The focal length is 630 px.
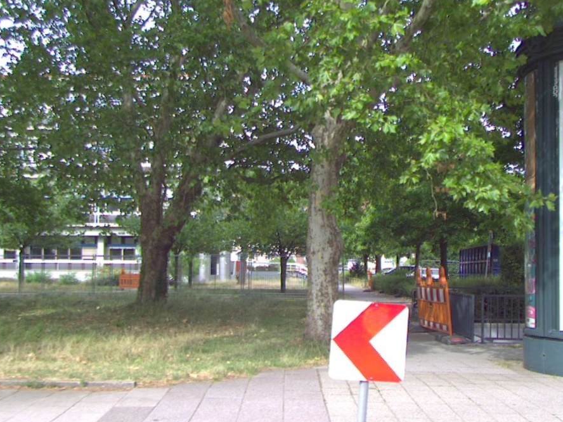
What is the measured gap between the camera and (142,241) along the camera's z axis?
61.3ft

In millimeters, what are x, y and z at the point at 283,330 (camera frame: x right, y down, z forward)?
(29, 2428, 13141)

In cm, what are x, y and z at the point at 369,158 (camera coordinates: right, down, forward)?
(337, -193, 2456)

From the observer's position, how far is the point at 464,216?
3011 cm

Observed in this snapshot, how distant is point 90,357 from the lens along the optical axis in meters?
8.57

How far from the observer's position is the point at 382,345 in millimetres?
11013

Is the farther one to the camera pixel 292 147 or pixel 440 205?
pixel 292 147

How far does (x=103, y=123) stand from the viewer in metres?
13.9

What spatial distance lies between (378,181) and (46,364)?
1623 cm

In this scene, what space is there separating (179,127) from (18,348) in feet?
19.4

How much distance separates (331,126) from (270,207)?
59.8 ft

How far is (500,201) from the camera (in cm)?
732

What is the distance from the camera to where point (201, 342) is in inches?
427

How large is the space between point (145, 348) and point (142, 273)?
31.4ft

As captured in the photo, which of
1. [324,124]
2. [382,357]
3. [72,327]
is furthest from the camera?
[72,327]

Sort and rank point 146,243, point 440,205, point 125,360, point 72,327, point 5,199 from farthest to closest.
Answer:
point 5,199
point 146,243
point 72,327
point 125,360
point 440,205

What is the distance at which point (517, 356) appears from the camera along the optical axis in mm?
9529

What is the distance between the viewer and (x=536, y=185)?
8055 millimetres

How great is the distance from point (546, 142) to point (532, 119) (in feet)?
1.66

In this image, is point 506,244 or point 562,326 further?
point 506,244

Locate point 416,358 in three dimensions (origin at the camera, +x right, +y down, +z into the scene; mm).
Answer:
(1971, 2073, 9129)

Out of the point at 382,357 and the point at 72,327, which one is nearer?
the point at 382,357

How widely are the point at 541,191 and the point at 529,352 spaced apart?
224cm
